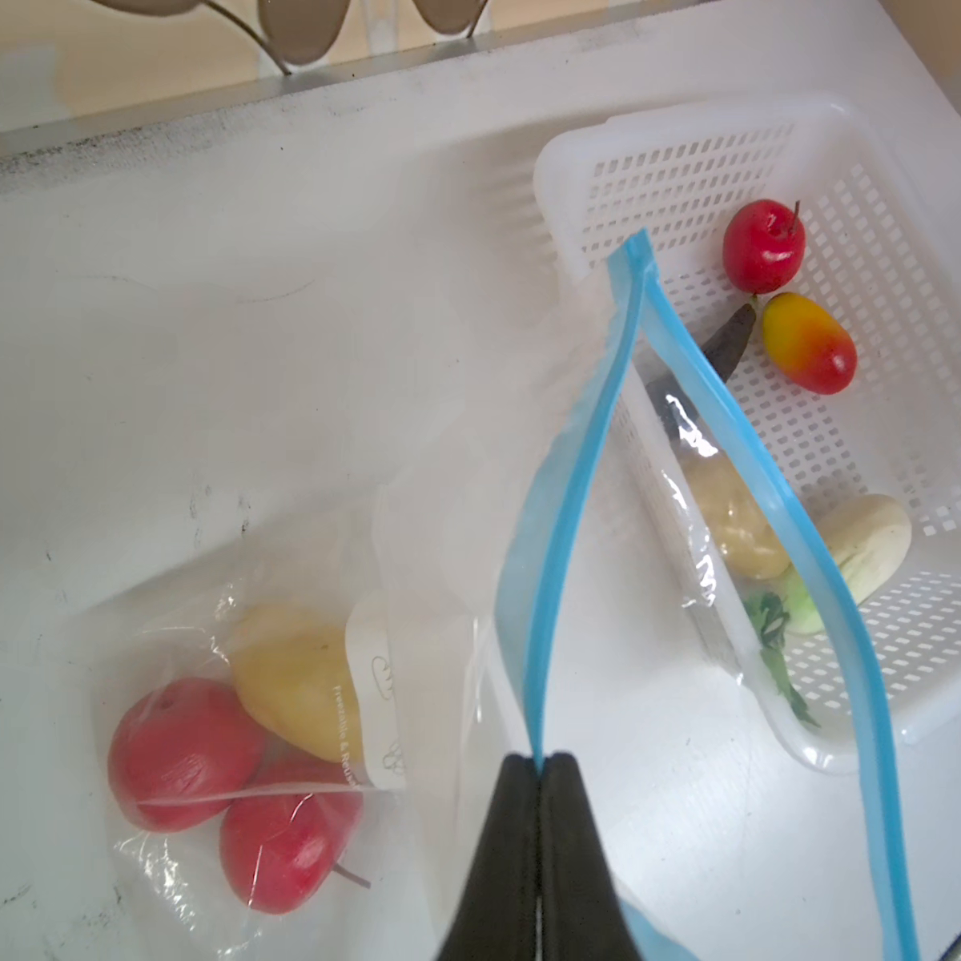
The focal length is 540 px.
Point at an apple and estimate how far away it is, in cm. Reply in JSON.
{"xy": [186, 749], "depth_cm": 23.9}
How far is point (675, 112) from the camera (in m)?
0.331
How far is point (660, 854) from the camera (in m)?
0.317
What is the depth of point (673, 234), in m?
0.405
